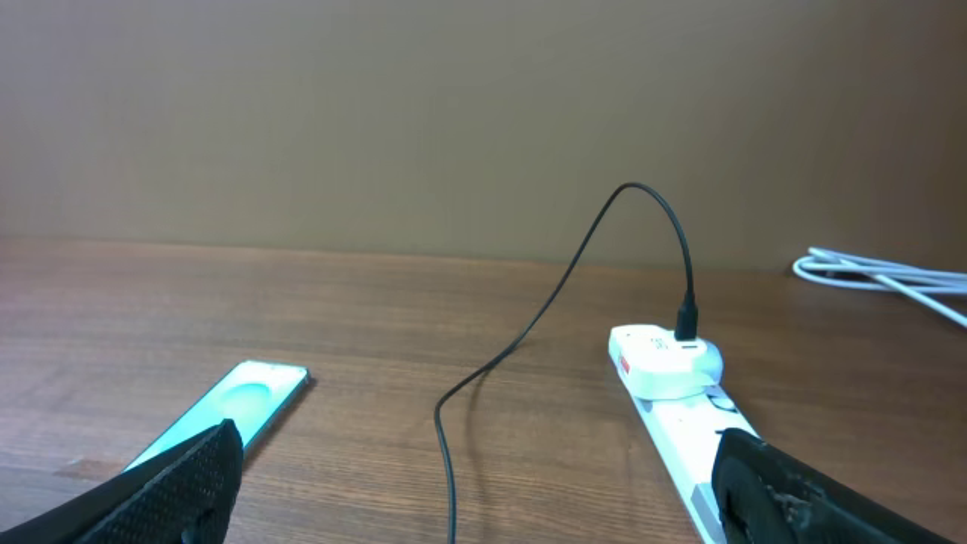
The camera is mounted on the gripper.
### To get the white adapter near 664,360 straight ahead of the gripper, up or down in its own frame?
down

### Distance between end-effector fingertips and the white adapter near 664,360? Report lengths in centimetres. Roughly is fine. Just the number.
29

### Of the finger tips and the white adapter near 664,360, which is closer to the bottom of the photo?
the finger tips

